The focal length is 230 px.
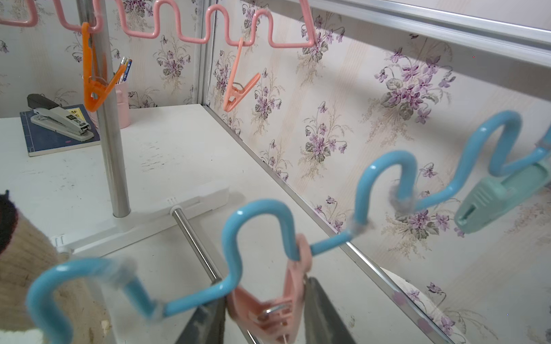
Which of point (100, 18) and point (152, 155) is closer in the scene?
point (100, 18)

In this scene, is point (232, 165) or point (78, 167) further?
point (232, 165)

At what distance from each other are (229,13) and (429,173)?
659mm

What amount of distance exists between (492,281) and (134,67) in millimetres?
962

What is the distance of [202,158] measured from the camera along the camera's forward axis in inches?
23.22

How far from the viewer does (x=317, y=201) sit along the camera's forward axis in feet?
1.96

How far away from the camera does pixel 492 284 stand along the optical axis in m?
0.39

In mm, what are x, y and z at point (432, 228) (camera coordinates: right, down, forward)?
(281, 93, 437)

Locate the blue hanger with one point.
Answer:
(250, 211)

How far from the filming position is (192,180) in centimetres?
51.5

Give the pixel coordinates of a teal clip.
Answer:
(504, 197)

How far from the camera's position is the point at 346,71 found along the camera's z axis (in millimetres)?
471

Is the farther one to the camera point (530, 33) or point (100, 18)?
point (530, 33)

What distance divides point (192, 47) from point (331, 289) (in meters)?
0.79

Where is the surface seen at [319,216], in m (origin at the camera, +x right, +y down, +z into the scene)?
(0.102, 0.099, 0.564)

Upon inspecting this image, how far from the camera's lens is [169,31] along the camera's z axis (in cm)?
69.1

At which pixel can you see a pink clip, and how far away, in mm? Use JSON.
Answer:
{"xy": [272, 309], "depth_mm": 107}

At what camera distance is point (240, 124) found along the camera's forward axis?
74.6 centimetres

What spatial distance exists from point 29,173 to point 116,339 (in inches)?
14.14

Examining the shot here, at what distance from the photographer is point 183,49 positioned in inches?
29.41
